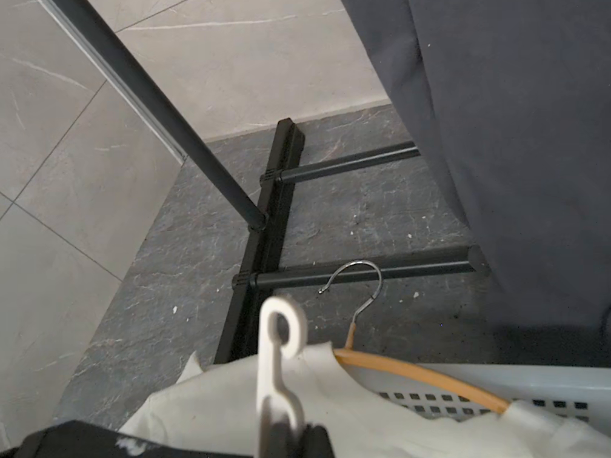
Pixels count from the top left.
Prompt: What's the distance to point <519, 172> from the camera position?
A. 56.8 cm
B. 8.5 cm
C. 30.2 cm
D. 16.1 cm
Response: C.

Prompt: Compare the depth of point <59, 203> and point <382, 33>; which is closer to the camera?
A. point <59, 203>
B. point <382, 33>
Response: B.

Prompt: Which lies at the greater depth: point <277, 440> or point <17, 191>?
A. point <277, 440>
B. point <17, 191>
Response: B.

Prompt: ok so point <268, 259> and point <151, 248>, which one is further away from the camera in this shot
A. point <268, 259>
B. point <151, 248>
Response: B.

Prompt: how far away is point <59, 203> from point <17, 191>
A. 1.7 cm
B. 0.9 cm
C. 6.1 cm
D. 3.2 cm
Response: C.

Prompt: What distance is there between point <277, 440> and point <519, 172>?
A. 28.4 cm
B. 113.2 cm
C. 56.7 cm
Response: A.

